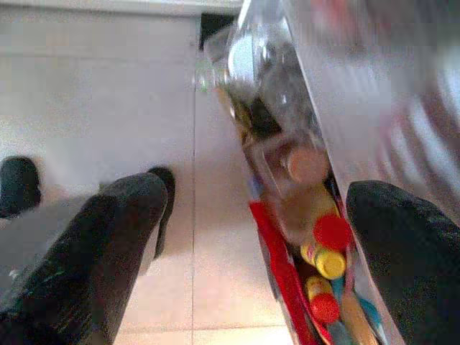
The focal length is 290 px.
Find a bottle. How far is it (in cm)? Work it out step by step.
Location: (329, 262)
Opposite edges: (317, 270), (327, 248)
Apparent size = √((327 − 317)² + (270 − 248)²) = 24 px
Physical size ≈ 2.4 cm
Distance from the camera = focal length × physical size ÷ apparent size = 290 × 2.4 ÷ 24 = 29.0 cm
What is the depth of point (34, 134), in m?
0.595
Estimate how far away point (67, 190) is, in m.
0.602
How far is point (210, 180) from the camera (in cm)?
62.3
